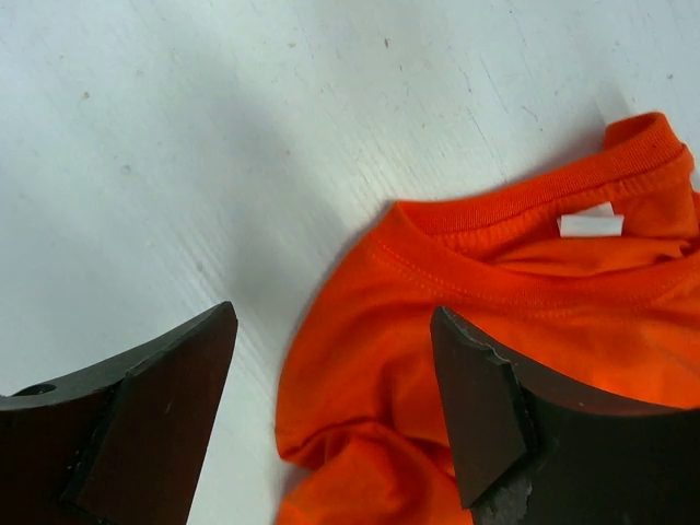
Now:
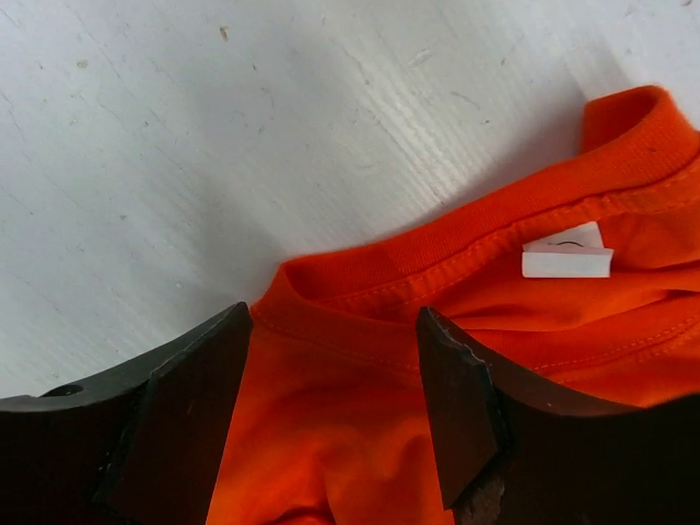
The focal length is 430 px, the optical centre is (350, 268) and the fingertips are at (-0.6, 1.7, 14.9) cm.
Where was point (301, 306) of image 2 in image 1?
[409, 231]
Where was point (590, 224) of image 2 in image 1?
[607, 204]
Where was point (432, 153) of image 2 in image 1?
[503, 144]
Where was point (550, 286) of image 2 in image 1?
[579, 243]
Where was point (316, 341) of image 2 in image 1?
[412, 263]
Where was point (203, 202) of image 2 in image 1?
[347, 152]
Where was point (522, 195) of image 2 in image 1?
[561, 179]
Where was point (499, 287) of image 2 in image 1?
[542, 242]
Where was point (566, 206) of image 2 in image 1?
[592, 188]
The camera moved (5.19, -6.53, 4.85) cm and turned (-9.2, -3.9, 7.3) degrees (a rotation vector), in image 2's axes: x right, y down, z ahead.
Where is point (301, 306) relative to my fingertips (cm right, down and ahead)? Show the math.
Match in image 1: (409, 231)
Lens distortion: small
Corrected for the turn = (409, 231) rotated by (9.2, 3.9, -7.3) degrees = (431, 150)
Disparity in y = 150 - 306 = -156 px
Pixels from centre = 150 - 268 = -118 px
Depth = (focal length × move down - pixels from centre × move ahead) / disparity = (430 × (-6.53) - (-118) × 4.85) / (-156) = (-2807.9 - (-572.3)) / (-156) = -2235.6 / (-156) = 14.3 cm
Right of the camera = (x - centre x) × depth / focal length = (301 - 350) × 14.3 / 430 = -1.6 cm
Down from the camera = (y - centre y) × depth / focal length = (306 - 268) × 14.3 / 430 = 1.3 cm
Offset = (right, down, depth) - fingertips = (-1.6, 1.3, 14.3) - (-0.6, 1.7, 14.9) = (-1.0, -0.4, -0.6) cm
If I closed now, would that point be between the fingertips? yes
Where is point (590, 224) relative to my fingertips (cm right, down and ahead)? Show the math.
Match in image 1: (607, 204)
Lens distortion: small
Corrected for the turn = (607, 204) rotated by (9.2, 3.9, -7.3) degrees = (646, 89)
Disparity in y = 89 - 224 = -135 px
Pixels from centre = 89 - 268 = -179 px
Depth = (focal length × move down - pixels from centre × move ahead) / disparity = (430 × (-6.53) - (-179) × 4.85) / (-135) = (-2807.9 - (-868.15)) / (-135) = -1939.75 / (-135) = 14.4 cm
Right of the camera = (x - centre x) × depth / focal length = (590 - 350) × 14.4 / 430 = 8.0 cm
Down from the camera = (y - centre y) × depth / focal length = (224 - 268) × 14.4 / 430 = -1.5 cm
Offset = (right, down, depth) - fingertips = (8.0, -1.5, 14.4) - (-0.6, 1.7, 14.9) = (8.6, -3.2, -0.5) cm
If I closed now, would that point be between the fingertips? no
